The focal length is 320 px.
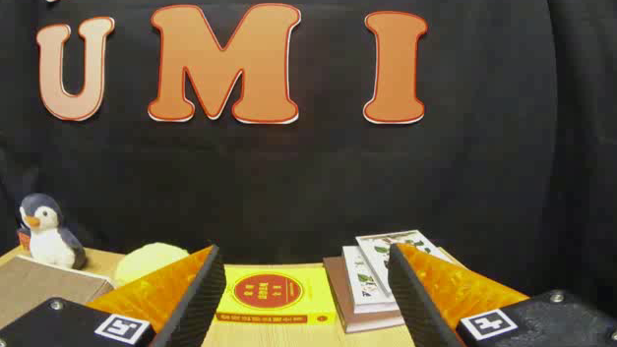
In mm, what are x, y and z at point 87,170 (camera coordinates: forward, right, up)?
(731, -596, -20)

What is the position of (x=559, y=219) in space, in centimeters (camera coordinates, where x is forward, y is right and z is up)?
(78.9, 78.3, -21.4)

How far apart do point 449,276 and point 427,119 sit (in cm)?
71.2

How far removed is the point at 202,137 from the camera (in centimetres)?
71.8

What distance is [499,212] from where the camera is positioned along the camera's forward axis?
818 millimetres

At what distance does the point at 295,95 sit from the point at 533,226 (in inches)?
33.72

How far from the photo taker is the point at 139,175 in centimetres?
73.7

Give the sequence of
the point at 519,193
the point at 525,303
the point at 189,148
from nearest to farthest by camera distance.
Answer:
the point at 525,303, the point at 189,148, the point at 519,193

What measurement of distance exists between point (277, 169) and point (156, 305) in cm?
65.8

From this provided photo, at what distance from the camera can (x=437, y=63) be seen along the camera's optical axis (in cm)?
72.0

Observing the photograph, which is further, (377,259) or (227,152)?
(227,152)

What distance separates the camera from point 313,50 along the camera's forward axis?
0.685 metres

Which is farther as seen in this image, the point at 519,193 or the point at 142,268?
the point at 519,193

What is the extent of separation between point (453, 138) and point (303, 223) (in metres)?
0.454

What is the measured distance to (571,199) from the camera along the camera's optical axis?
29.24 inches

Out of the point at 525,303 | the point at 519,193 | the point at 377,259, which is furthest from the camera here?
the point at 519,193

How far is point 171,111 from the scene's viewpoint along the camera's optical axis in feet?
2.272

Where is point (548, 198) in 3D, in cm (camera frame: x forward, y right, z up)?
(82.2, 75.5, -13.1)

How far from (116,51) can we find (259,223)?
24.00 inches

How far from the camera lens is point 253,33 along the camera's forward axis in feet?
2.157

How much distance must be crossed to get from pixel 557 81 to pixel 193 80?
1.029 m

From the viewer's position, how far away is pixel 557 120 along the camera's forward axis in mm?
756

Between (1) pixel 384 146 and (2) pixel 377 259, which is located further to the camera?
(1) pixel 384 146
